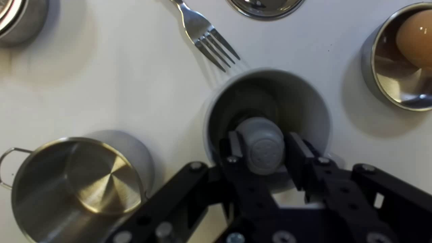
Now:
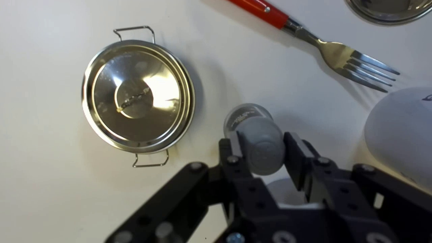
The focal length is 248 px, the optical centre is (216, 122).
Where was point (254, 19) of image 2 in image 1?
out of view
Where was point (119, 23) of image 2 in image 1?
out of view
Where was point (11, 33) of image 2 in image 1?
out of view
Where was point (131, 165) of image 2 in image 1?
out of view
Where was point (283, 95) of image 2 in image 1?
[139, 47]
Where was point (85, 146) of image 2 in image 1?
out of view
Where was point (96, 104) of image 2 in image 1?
out of view
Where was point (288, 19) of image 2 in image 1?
out of view
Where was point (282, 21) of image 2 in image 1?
out of view
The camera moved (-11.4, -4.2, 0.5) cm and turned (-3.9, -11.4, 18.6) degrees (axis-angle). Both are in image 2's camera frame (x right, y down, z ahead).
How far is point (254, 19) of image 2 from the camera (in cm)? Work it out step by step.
In image 1: out of view, so can't triangulate
Depth ≈ 23.1 cm
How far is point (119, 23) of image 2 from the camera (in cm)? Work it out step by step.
In image 1: out of view, so can't triangulate
Depth ≈ 24.7 cm
